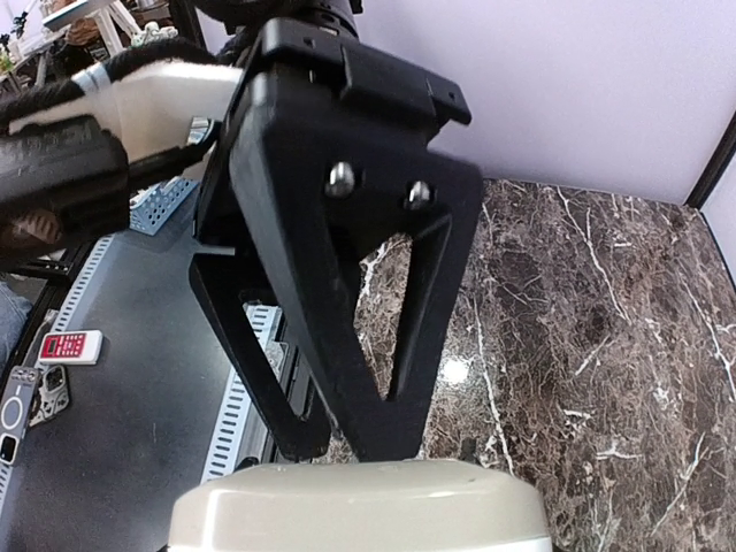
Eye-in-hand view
The depth of the spot at column 478, row 244 is 58 centimeters.
From the viewpoint of this photo, the spot at column 453, row 296 is 10 centimeters away.
The camera's distance to the spot at column 152, row 213 comes out to 62 centimeters.
Measured from the camera, the spot at column 538, row 396 is 44 centimeters away.
